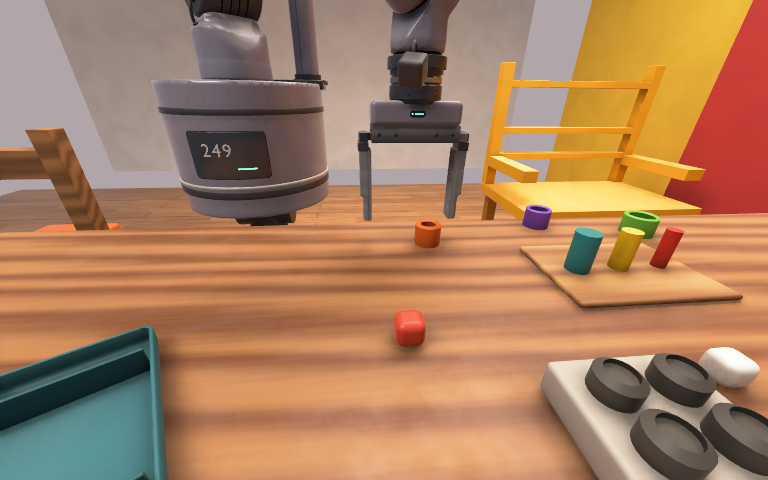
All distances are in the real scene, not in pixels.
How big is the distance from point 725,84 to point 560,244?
2.048 metres

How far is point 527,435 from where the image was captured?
0.189 metres

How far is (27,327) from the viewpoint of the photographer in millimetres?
270

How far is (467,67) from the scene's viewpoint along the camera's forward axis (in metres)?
4.075

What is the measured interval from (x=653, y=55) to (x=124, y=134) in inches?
235.72

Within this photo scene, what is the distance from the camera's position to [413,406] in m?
0.205

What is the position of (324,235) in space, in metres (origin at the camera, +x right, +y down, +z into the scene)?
(-0.094, -0.007, 0.454)

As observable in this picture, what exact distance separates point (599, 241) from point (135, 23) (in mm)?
5319

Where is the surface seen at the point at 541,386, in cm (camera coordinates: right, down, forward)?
(11.8, 10.9, 21.5)

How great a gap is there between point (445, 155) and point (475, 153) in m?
0.490

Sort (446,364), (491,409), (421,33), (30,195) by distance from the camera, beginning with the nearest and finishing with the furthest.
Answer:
(491,409), (446,364), (421,33), (30,195)

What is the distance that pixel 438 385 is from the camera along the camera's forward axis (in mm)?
221

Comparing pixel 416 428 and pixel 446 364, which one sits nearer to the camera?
pixel 416 428

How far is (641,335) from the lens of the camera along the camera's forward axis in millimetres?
269

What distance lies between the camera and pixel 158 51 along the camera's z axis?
3.685 m

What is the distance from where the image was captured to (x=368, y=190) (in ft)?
1.285

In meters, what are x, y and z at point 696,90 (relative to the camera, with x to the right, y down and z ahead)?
(2.042, -0.977, 1.884)

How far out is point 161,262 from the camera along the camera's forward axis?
0.377 m

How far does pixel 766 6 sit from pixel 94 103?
6265mm

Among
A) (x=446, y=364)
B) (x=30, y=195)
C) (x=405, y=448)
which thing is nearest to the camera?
(x=405, y=448)

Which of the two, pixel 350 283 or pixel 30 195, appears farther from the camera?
pixel 30 195

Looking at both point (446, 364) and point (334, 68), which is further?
point (334, 68)

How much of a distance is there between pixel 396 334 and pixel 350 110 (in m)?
4.428
